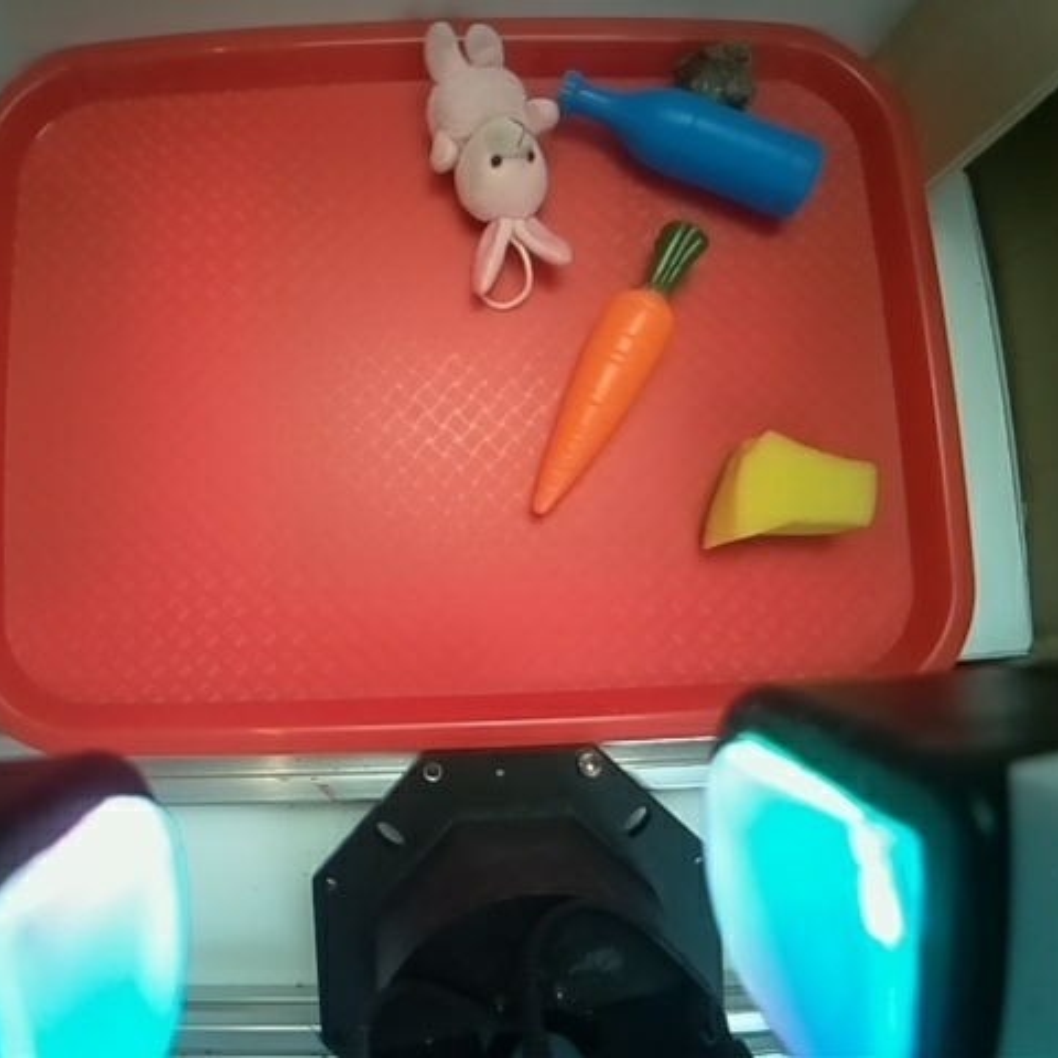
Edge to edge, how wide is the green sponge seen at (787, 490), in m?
That'd be about 0.038 m.
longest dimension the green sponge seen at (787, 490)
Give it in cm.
I'd say 6.1 cm.
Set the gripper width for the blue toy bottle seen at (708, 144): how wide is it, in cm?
It measures about 3.0 cm.
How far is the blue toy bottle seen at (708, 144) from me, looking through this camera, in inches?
Somewhere near 10.6 in.
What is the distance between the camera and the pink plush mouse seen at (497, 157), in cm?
The pink plush mouse seen at (497, 157) sits about 26.3 cm away.
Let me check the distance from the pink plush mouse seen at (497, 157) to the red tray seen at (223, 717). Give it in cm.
About 23.1 cm.
